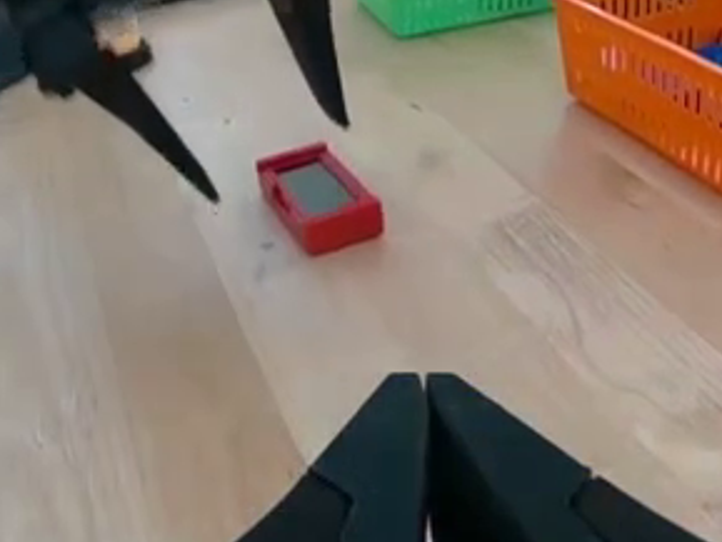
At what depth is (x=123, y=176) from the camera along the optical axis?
0.396 metres

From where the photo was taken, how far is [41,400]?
274 mm

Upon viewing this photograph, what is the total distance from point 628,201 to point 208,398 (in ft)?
0.636

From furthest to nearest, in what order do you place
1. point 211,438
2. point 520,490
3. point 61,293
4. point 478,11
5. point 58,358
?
1. point 478,11
2. point 61,293
3. point 58,358
4. point 211,438
5. point 520,490

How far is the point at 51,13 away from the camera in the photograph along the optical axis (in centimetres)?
26.9

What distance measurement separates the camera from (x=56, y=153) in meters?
0.421

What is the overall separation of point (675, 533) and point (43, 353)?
27.0cm

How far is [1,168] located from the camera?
0.413m

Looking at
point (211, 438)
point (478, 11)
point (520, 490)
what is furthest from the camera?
point (478, 11)

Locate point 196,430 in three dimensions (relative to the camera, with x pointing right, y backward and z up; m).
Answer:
(-0.053, -0.259, -0.051)

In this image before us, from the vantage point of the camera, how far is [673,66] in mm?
332

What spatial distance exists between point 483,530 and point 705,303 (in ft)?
0.796

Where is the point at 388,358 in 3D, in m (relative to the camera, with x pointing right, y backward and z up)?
(0.009, -0.279, -0.030)

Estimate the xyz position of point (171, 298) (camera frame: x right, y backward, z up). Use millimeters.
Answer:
(-74, -315, -11)

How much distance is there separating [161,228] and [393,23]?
222 mm

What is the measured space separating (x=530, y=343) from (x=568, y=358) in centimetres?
1.4

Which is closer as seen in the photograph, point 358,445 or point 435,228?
point 358,445

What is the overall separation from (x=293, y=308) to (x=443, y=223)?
79 millimetres

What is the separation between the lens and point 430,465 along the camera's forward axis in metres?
0.085

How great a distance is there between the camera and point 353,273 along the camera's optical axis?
1.046 feet

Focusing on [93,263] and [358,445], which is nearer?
[358,445]

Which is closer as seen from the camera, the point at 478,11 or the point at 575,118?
the point at 575,118

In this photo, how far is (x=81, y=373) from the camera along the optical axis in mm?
284
